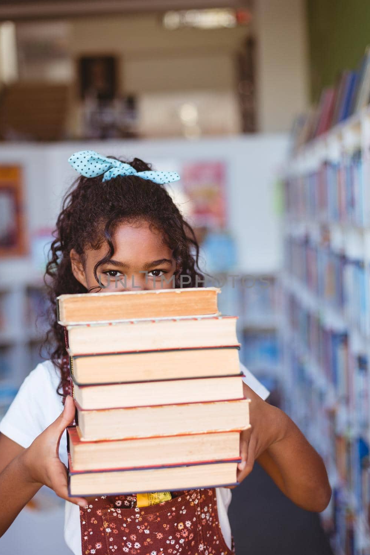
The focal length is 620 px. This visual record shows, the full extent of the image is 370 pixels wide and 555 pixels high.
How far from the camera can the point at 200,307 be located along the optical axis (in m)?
0.87

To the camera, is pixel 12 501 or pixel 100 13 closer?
pixel 12 501

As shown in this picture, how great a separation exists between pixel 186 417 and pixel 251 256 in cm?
474

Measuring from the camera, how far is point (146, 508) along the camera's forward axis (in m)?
1.10

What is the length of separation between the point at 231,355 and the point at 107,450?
208 millimetres

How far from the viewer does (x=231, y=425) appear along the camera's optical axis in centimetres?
84

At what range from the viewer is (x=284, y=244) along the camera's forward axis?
4.90 metres

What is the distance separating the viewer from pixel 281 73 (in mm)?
5404

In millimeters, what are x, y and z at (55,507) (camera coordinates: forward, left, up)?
(2750, 577, -1022)

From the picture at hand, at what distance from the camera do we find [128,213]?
1127 millimetres

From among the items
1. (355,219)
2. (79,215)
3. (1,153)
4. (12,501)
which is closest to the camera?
(12,501)

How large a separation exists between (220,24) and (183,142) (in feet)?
17.3

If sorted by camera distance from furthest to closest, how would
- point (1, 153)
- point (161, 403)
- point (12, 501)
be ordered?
1. point (1, 153)
2. point (12, 501)
3. point (161, 403)

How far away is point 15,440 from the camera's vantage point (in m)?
1.14

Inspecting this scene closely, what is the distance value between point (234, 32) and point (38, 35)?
4017mm

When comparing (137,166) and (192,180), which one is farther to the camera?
(192,180)

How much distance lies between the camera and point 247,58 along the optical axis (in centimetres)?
863

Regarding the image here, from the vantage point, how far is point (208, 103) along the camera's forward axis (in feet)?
34.3

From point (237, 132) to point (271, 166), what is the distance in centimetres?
379

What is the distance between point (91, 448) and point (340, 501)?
224 cm

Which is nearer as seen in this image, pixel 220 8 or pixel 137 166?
pixel 137 166

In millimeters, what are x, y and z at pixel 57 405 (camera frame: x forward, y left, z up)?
(1176, 243, -244)

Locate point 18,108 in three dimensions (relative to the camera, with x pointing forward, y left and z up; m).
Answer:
(10.57, 2.85, 2.88)
